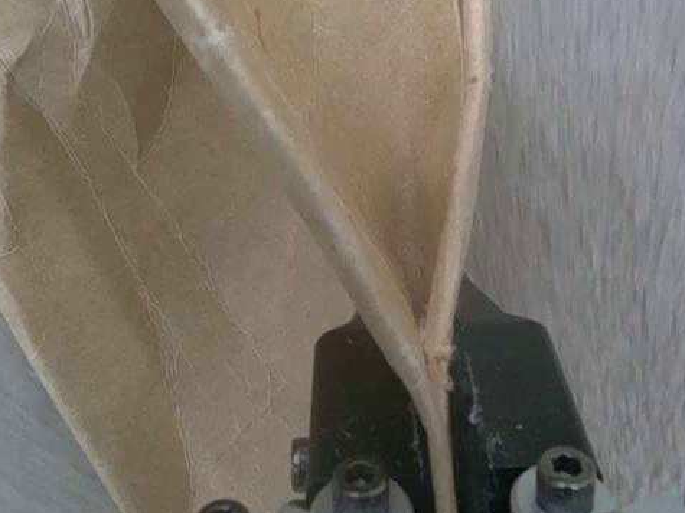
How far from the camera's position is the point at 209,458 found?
0.167 m

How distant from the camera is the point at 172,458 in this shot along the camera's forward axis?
0.548 feet

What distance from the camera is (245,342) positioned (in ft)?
0.544

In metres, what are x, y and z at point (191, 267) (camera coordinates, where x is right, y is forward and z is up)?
(-0.036, 0.169, -0.002)

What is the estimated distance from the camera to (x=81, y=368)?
0.160 metres

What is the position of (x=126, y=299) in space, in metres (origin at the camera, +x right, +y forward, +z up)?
(-0.051, 0.166, -0.008)

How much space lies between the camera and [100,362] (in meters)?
0.163

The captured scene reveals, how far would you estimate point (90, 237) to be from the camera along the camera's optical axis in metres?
0.164

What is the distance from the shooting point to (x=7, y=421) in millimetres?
174

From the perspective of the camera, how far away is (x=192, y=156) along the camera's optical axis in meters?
0.168

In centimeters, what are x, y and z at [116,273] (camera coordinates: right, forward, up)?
(-5.3, 16.6, -0.3)

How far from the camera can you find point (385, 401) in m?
0.106
